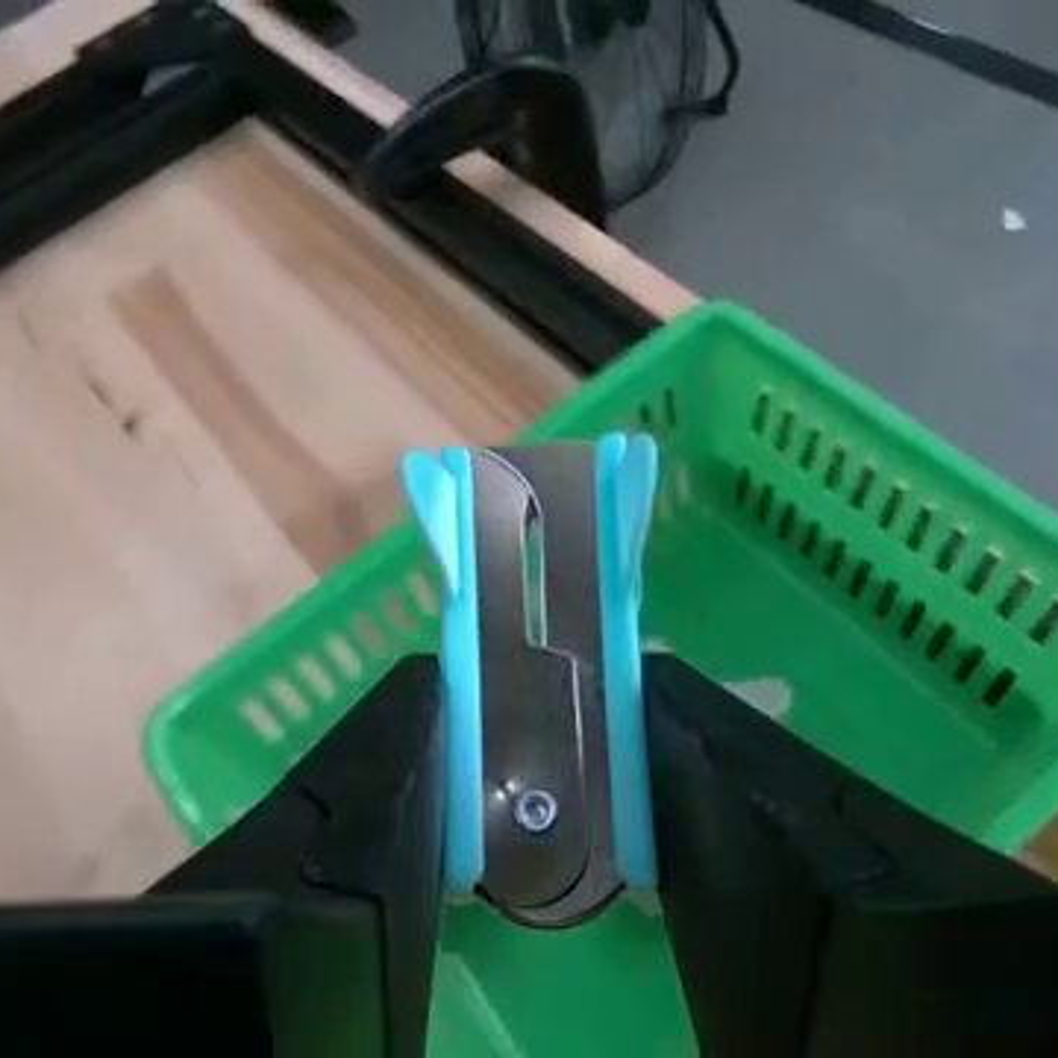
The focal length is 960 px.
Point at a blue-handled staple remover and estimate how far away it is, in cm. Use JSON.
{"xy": [530, 512], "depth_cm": 10.9}
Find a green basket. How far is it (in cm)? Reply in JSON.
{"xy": [980, 648], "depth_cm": 19.6}
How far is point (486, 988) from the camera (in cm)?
19.3
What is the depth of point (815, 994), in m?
0.062
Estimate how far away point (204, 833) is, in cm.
17.0
